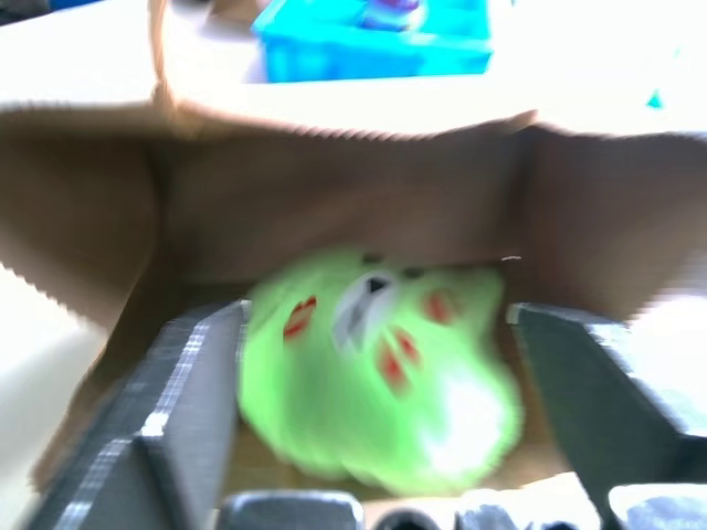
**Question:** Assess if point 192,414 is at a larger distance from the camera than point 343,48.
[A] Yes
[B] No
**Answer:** B

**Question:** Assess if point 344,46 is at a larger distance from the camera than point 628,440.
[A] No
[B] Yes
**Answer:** B

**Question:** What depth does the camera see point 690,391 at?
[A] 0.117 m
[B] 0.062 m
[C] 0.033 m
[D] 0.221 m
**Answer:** B

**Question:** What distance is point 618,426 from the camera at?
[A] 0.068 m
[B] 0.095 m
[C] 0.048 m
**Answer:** A

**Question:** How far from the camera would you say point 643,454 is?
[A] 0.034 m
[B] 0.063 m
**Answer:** B

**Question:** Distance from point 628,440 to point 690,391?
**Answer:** 0.011 m

